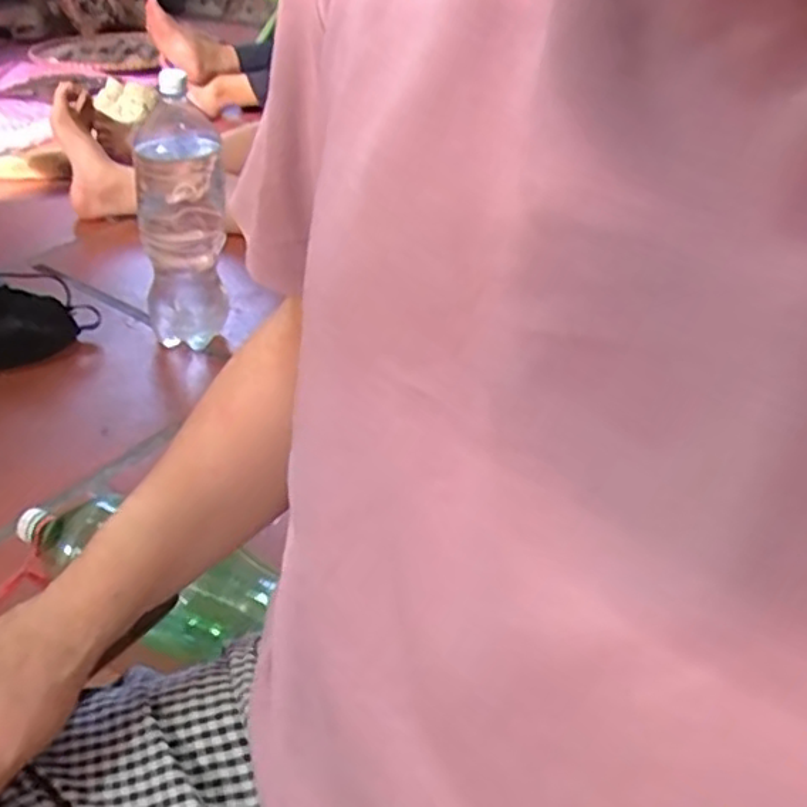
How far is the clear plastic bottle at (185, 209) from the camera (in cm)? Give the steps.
Endpoints: (169, 67), (194, 351)
Actual size ~ 35.6 cm
Size in pixels = sqrt((194 - 169)**2 + (351 - 67)**2) = 285 px
Focal length ~ 800 px
Depth = focal length * actual size / size in pixels = 800 * 35.6 / 285 = 99.9 cm
